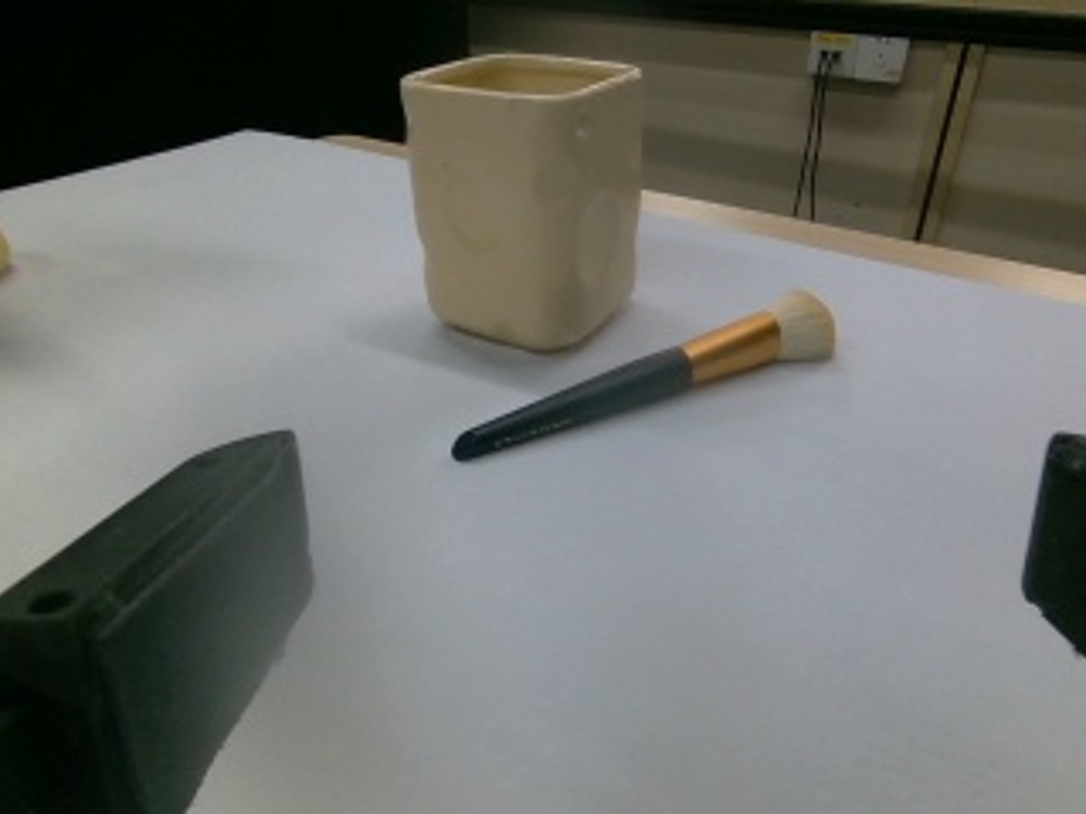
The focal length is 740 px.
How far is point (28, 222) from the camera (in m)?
0.467
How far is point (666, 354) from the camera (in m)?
0.295
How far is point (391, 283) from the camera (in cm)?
38.9
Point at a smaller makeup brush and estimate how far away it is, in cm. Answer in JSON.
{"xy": [789, 330], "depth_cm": 31.2}
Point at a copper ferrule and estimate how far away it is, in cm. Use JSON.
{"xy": [738, 347], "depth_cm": 30.4}
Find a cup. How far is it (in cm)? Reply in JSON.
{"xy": [524, 120], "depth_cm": 26.5}
